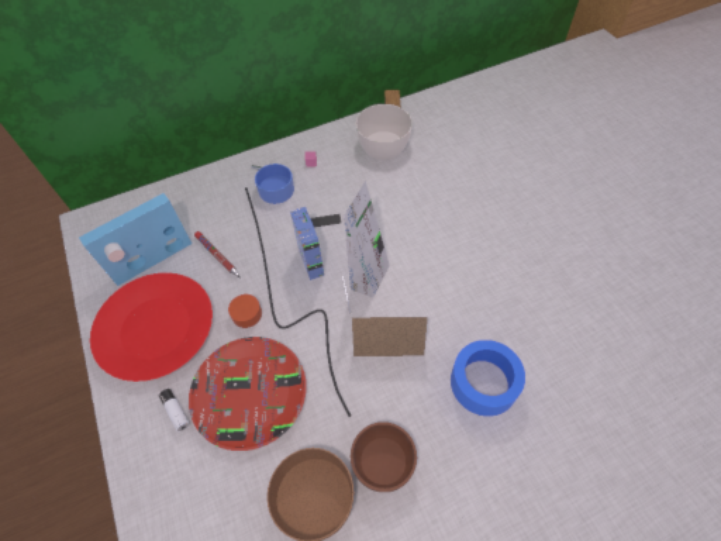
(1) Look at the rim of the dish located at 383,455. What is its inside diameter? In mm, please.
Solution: 89
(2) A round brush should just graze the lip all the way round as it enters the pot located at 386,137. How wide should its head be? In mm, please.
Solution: 117
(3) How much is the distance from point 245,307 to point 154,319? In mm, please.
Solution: 171
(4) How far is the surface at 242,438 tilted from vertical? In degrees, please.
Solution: 67
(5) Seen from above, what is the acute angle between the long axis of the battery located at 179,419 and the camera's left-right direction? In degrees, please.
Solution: 54
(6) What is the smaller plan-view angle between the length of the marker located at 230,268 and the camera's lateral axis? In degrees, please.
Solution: 46
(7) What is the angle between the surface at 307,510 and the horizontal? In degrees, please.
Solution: 0
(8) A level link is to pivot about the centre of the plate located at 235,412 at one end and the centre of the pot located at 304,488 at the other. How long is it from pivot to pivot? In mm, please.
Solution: 196
